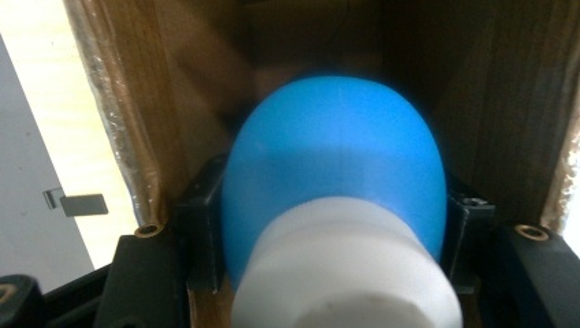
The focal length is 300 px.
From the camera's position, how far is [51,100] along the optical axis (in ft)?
0.847

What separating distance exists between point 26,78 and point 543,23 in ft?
1.125

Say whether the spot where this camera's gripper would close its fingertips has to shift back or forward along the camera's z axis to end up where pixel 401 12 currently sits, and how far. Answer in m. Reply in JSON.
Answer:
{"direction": "forward", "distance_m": 0.052}

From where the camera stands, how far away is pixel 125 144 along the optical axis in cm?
6.7

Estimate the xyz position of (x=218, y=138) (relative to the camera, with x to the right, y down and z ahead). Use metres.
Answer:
(-0.029, -0.010, 0.118)

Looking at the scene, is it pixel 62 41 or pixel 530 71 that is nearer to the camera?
pixel 530 71

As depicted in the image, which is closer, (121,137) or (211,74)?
(121,137)

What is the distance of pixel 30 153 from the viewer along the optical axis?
3.312 feet

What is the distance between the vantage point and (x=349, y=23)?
0.201 metres

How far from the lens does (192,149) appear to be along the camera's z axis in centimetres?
8.2

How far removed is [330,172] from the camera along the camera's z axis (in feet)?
0.219

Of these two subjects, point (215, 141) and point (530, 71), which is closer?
point (530, 71)

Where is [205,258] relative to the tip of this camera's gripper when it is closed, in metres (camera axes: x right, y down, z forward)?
(-0.031, 0.017, -0.039)

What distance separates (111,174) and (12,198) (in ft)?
3.820

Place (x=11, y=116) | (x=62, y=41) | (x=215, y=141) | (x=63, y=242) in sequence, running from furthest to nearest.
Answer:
1. (x=63, y=242)
2. (x=11, y=116)
3. (x=62, y=41)
4. (x=215, y=141)

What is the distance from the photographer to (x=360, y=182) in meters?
0.067

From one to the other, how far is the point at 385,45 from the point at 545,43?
0.448ft

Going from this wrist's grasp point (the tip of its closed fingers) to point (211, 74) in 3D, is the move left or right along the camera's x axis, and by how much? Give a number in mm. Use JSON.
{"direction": "left", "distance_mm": 42}

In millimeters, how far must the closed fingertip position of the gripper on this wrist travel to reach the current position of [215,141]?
41

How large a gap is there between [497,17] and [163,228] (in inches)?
4.28

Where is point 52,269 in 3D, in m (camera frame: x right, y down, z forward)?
(-0.953, 0.424, 1.181)

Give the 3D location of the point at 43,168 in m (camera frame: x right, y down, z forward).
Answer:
(-0.862, 0.016, 1.026)

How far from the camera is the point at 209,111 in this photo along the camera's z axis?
0.116 m

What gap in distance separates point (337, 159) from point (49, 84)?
0.967 feet

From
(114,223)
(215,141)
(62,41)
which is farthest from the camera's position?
(114,223)

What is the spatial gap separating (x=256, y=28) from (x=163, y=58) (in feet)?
0.464

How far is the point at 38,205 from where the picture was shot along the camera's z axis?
107.9cm
